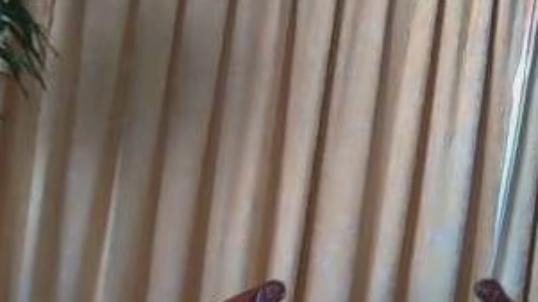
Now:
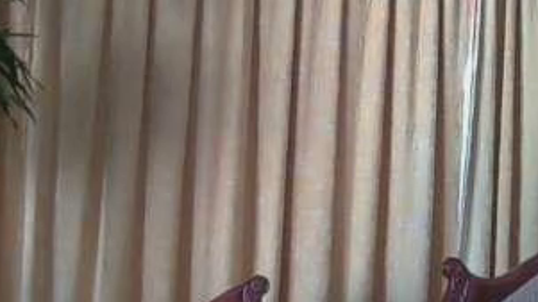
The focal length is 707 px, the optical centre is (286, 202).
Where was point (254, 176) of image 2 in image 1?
[278, 170]
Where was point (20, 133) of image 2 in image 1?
[31, 102]
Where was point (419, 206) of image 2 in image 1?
[453, 218]
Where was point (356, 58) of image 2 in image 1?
[399, 52]
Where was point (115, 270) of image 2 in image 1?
[120, 259]
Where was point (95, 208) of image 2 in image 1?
[105, 190]
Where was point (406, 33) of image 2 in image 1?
[456, 30]
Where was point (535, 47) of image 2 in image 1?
out of view
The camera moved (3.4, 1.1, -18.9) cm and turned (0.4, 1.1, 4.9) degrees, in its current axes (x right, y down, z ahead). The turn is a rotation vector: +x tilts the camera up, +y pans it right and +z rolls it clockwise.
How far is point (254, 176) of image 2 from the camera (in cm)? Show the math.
Same point in image 1: (278, 170)
Lens distortion: small
With the camera's turn undone = (278, 170) rotated by (-0.4, -1.1, -4.9) degrees = (262, 176)
Disparity in x = 262 - 254 = 8 px, too small to triangulate
Depth ~ 255.6 cm
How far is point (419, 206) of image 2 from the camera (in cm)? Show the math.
Same point in image 1: (453, 218)
Lens distortion: small
With the camera's turn undone = (453, 218) rotated by (-0.4, -1.1, -4.9) degrees = (440, 209)
Disparity in x = 440 - 419 = 21 px
Pixels from centre = 440 - 286 = 154 px
Depth = (focal length * move right - pixels from centre * move ahead) / disparity = (707 * 3.4 - 154 * (-18.9)) / 21 = (2403.8 - (-2910.6)) / 21 = 5314.4 / 21 = 253.1 cm
